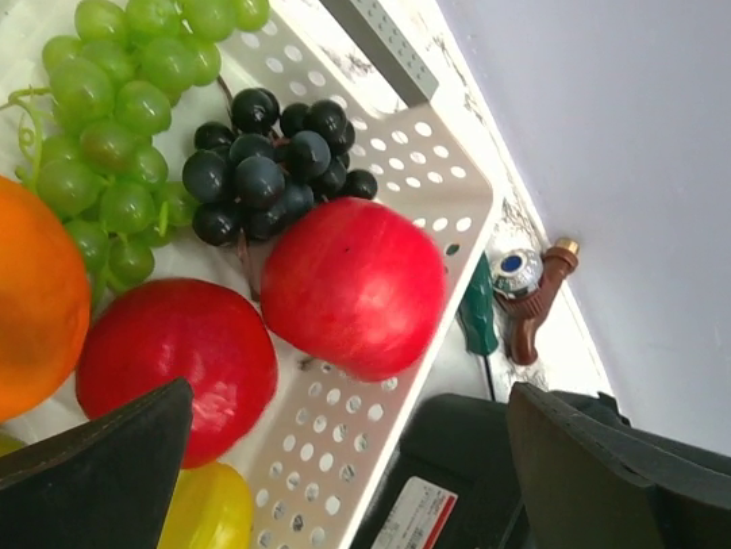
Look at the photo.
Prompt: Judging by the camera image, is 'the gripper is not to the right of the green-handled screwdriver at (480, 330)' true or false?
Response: true

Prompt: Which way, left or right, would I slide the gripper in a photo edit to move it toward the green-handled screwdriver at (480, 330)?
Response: right

